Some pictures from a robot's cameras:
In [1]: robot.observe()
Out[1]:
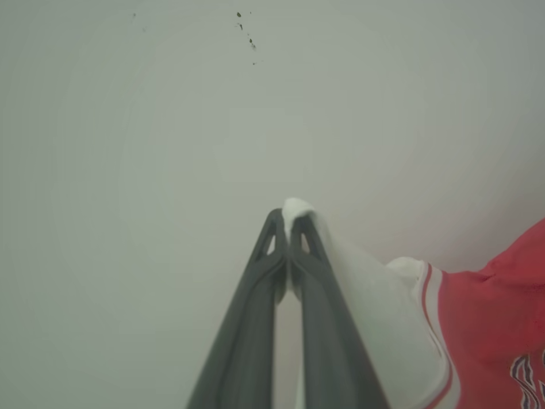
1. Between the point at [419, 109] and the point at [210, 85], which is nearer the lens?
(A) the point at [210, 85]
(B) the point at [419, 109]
B
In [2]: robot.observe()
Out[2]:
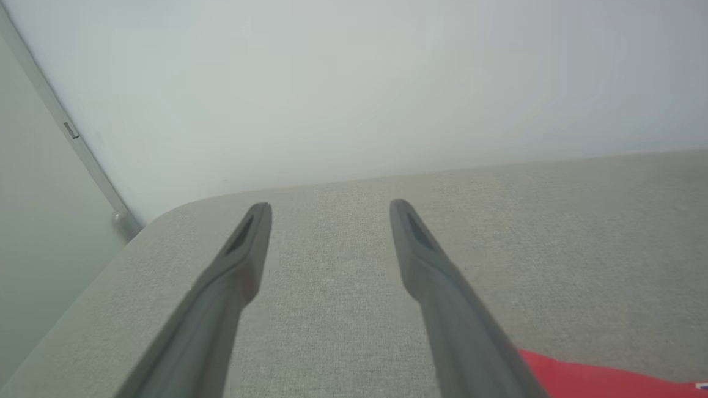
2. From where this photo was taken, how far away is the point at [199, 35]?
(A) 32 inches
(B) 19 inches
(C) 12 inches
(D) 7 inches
B
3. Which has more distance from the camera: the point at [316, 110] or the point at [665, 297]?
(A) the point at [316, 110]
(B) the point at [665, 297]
A
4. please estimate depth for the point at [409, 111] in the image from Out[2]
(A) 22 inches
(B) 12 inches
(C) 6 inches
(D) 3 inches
A
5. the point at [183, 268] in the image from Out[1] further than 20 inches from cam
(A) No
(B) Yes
A
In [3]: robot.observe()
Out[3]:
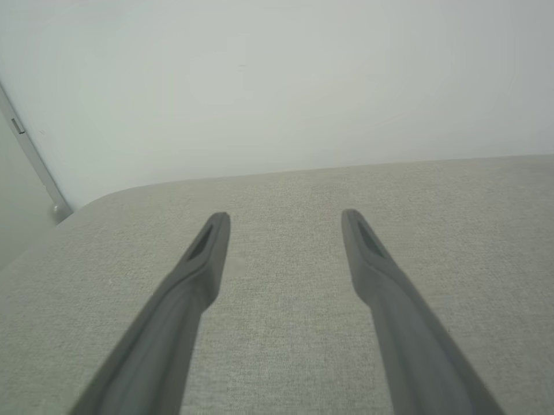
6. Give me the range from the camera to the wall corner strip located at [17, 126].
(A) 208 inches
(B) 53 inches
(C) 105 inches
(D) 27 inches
D
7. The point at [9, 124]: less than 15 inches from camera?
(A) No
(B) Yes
A
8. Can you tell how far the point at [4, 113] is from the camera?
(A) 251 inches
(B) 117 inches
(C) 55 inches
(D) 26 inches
D
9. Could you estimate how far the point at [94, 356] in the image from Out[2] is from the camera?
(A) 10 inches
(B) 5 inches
A
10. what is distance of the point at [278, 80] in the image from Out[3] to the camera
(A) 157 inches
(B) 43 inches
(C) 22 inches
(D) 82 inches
C
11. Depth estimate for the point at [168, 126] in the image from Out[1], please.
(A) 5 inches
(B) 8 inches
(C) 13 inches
C
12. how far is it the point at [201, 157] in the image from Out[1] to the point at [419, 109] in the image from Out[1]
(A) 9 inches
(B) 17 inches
A
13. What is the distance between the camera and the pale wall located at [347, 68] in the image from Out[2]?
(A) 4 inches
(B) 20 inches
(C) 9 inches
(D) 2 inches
B
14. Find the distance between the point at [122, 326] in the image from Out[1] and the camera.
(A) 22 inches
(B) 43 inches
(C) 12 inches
C
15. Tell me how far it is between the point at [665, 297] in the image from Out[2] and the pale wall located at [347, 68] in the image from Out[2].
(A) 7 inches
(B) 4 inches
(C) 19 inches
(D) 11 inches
C
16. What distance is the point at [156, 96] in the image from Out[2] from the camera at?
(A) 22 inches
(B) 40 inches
A
